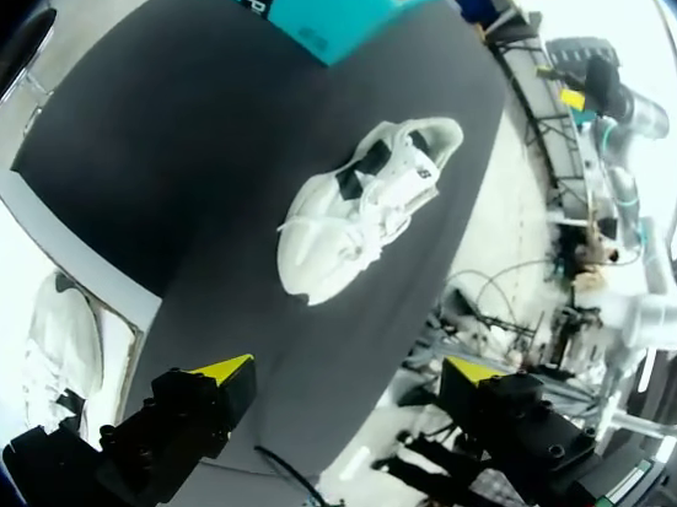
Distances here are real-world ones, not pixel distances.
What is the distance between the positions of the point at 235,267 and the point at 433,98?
45.0cm

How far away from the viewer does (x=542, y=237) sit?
9.056ft

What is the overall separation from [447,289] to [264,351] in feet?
3.37

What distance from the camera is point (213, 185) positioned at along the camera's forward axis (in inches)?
10.06

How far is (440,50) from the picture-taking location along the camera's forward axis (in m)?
0.42

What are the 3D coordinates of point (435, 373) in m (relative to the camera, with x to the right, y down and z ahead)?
(0.517, 0.644, 1.216)

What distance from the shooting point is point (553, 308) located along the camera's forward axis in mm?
3664

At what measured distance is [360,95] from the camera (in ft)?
1.10

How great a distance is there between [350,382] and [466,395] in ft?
1.13

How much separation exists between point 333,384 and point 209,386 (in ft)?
1.09

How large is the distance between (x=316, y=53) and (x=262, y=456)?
606 millimetres

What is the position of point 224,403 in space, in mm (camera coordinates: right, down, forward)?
(-41, 52, 73)

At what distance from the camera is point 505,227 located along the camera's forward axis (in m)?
2.07

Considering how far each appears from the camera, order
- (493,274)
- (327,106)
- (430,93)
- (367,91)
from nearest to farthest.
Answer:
(327,106)
(367,91)
(430,93)
(493,274)

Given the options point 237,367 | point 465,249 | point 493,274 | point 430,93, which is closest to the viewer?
point 237,367

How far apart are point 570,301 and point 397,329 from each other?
6003 mm

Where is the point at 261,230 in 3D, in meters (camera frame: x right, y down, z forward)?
(-0.089, -0.027, 0.289)

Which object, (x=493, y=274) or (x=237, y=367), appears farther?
(x=493, y=274)

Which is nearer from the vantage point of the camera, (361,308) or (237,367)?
(237,367)

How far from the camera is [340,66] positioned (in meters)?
0.31

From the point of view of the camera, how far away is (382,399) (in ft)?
3.38

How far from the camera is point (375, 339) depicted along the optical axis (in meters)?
0.39
